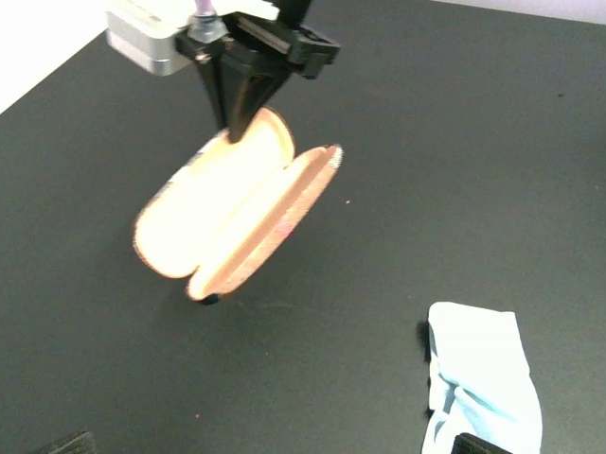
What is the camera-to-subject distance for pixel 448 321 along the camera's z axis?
32.0cm

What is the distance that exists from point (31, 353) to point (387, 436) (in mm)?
267

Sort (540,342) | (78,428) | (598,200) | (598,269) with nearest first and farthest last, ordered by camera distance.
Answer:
(78,428) → (540,342) → (598,269) → (598,200)

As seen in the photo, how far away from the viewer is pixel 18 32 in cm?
48.4

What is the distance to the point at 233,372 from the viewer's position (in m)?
0.29

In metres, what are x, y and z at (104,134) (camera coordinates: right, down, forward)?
(-0.225, -0.105, 0.451)

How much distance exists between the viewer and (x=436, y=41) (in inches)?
22.33

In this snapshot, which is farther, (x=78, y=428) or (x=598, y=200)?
(x=598, y=200)

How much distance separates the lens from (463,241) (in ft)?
1.21

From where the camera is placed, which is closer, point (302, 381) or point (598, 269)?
point (302, 381)

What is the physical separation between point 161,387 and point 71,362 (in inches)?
2.92

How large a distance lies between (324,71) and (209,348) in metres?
0.38

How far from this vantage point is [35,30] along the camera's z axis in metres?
0.50

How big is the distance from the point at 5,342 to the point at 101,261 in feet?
0.31

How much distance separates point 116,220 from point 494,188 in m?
0.36

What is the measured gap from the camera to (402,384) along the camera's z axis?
0.29m

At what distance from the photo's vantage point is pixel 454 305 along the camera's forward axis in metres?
0.33

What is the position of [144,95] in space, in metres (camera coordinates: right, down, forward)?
(-0.196, -0.163, 0.496)

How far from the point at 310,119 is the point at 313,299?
0.23 metres

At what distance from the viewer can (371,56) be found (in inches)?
21.46

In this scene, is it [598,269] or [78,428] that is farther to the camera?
[598,269]

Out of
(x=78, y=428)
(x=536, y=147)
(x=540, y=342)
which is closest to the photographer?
(x=78, y=428)

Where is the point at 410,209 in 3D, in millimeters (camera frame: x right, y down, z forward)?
(99, -16, 390)
